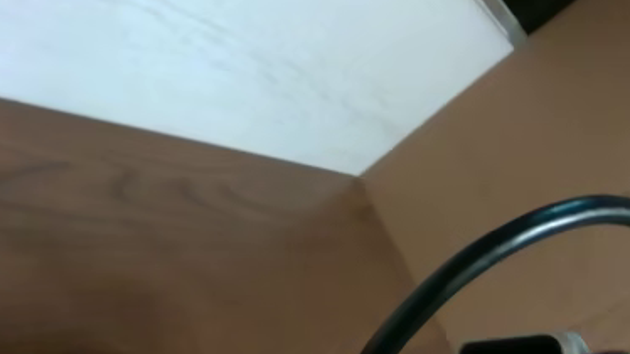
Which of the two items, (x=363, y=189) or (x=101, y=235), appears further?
(x=363, y=189)

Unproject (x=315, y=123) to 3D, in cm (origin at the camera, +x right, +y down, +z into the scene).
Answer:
(0.3, -7.6, 80.6)

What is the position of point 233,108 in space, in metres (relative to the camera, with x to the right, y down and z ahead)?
(-0.099, -0.082, 0.683)

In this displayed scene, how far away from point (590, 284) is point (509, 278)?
12.0 centimetres

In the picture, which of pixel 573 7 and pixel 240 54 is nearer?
pixel 240 54

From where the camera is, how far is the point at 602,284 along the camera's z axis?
77.4 cm

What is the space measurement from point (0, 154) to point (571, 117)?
29.42 inches

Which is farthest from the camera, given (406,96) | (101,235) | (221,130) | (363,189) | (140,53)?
(363,189)

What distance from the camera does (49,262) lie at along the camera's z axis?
1.439 feet

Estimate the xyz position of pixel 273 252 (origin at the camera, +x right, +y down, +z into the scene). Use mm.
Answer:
(-50, 94, 682)

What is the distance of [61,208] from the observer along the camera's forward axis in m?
0.481

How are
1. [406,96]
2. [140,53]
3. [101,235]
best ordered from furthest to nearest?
[406,96]
[140,53]
[101,235]

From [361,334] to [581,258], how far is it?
358 mm

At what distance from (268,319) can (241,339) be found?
0.183 feet

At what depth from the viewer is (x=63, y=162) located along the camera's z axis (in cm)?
51.6

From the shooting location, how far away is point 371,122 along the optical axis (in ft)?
2.880

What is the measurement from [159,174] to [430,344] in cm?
50.1

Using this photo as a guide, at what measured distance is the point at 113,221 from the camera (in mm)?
516

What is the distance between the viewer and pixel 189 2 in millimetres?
517

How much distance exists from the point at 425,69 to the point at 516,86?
172 millimetres

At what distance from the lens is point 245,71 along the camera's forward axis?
635mm

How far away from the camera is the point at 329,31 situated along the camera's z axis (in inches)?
25.30
